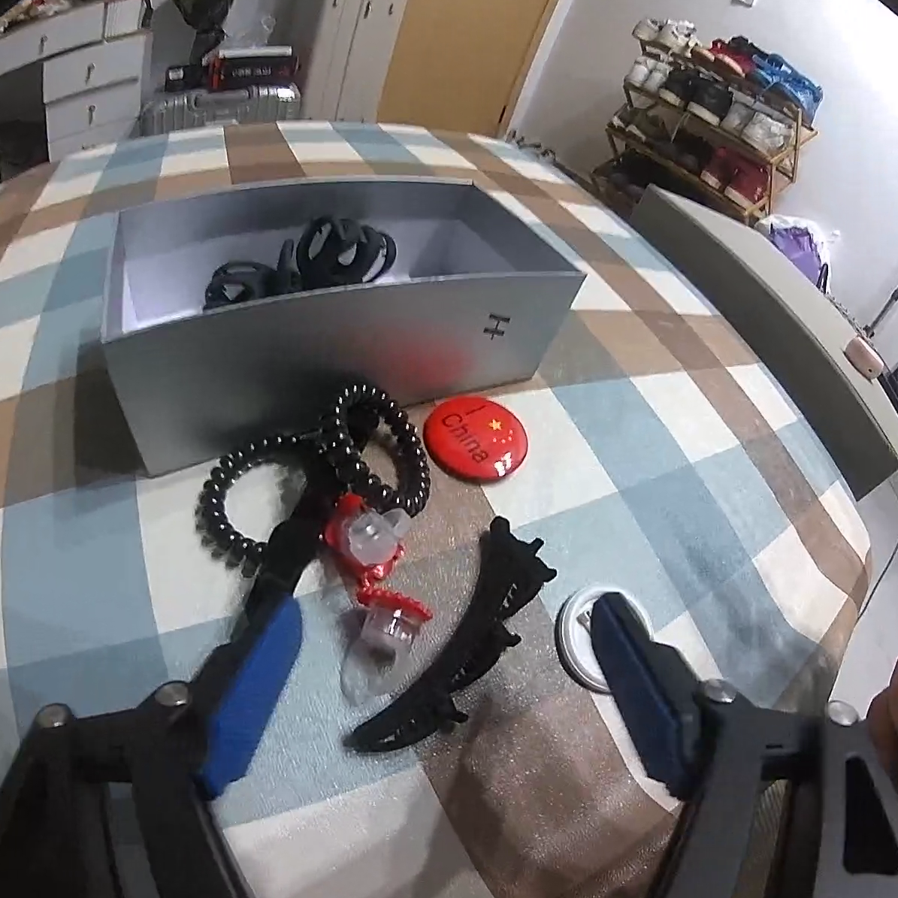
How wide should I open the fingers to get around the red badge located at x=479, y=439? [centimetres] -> Approximately 4.3cm
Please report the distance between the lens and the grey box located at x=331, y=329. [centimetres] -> Approximately 13.7cm
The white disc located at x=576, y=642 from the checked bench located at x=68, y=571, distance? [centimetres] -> Approximately 18.0cm
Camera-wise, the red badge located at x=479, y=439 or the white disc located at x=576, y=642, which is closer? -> The white disc
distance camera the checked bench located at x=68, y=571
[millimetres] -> Approximately 116mm
